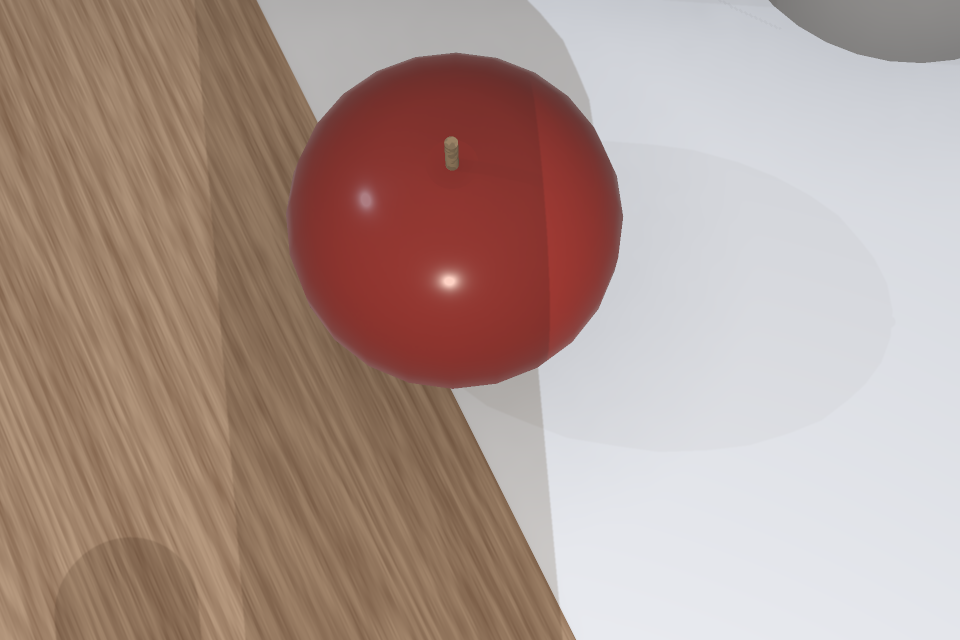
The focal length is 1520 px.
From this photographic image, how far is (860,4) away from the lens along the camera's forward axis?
337mm

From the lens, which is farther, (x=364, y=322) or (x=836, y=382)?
(x=836, y=382)

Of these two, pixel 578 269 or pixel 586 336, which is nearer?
pixel 578 269

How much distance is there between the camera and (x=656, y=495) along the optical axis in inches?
12.90

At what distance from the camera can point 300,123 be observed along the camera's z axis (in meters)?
0.35

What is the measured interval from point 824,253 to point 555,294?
8.5 cm

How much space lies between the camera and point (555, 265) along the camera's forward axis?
0.29 metres

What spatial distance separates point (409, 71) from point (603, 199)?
0.148 ft

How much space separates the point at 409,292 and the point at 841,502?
0.11 m

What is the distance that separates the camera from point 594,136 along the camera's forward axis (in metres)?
0.30

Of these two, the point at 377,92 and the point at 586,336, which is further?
the point at 586,336

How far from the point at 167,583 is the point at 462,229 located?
10.5 centimetres

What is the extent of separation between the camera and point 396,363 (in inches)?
11.68

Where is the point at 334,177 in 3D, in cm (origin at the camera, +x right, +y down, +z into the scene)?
(-2.7, -2.7, 28.7)

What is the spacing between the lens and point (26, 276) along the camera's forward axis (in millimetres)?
341

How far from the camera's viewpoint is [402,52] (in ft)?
1.17

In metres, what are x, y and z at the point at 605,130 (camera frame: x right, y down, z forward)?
(0.029, -0.044, 0.351)

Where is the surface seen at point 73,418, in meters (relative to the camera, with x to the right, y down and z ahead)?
(-0.089, 0.022, 0.332)

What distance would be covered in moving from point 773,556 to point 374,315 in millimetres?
104

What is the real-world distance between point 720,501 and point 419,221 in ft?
0.32

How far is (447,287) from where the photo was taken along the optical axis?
0.28 m
